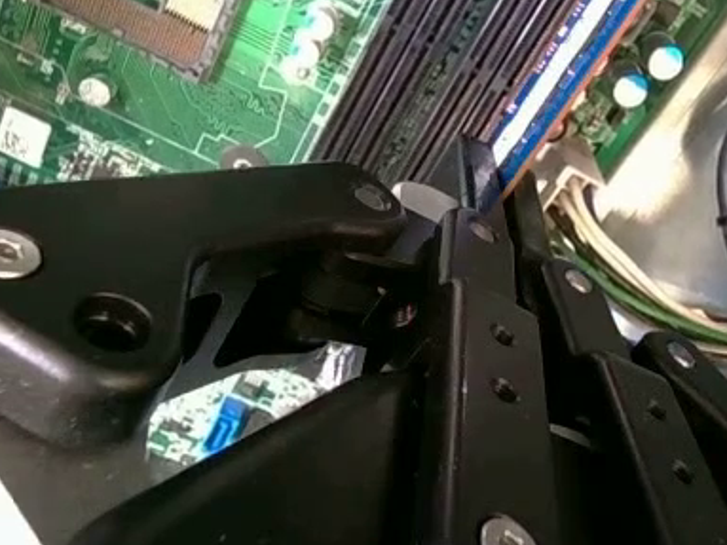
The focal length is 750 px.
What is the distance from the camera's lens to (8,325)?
0.068 metres

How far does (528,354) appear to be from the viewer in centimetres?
9.1

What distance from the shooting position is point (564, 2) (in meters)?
0.155

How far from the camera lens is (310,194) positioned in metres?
0.106

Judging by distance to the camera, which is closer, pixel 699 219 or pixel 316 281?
pixel 316 281

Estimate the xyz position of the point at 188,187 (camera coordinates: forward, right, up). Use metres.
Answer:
(0.095, -0.021, 0.011)

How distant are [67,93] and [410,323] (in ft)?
0.404

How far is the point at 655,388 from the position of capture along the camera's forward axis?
96 millimetres

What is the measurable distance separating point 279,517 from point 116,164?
0.148 meters

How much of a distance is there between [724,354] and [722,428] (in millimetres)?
50

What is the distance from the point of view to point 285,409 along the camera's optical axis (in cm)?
23.6

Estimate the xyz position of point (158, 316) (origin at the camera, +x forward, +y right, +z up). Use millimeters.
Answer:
(76, -20, -4)

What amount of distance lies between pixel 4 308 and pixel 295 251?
0.128 feet

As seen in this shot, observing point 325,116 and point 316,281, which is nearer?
point 316,281

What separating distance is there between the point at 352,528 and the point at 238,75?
13.3 centimetres

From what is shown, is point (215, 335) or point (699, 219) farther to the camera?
point (699, 219)

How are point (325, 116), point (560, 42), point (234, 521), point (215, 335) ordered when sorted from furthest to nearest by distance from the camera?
point (325, 116) > point (560, 42) > point (215, 335) > point (234, 521)

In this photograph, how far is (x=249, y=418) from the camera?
0.777 ft

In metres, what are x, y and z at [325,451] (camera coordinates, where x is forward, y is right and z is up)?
(0.075, -0.003, -0.017)

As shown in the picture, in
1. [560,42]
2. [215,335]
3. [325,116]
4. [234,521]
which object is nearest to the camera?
[234,521]

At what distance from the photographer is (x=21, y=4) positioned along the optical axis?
0.175m

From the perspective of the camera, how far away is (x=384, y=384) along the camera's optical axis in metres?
0.087
